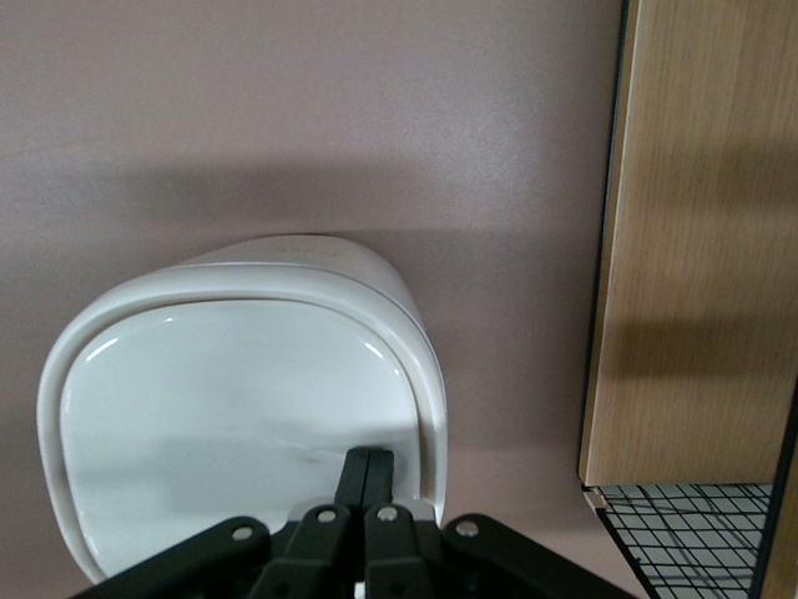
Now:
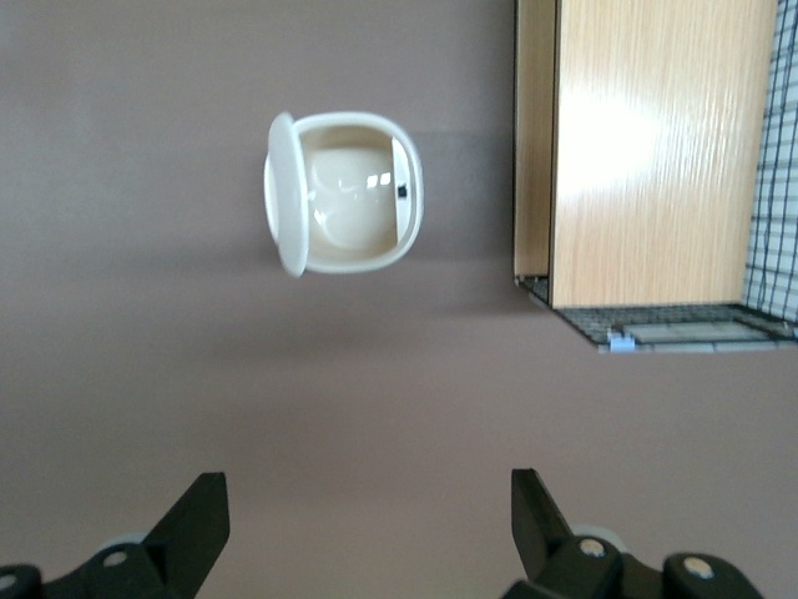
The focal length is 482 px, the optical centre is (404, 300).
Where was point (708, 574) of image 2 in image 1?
on the gripper
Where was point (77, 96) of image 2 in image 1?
out of view
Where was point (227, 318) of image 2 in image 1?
hidden
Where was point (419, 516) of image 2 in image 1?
out of view
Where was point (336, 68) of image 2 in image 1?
[266, 106]
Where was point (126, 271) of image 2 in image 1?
out of view
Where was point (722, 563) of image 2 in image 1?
on the gripper
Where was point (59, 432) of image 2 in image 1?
out of view
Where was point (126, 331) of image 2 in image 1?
out of view
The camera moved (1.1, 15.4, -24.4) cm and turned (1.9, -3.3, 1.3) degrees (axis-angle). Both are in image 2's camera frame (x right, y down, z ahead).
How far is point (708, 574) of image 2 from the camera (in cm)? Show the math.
Match in image 1: it moves with the camera, so can't triangulate
Depth ≈ 8.5 cm
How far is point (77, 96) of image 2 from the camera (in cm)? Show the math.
Match in image 1: out of view, so can't triangulate
Depth ≈ 52.0 cm
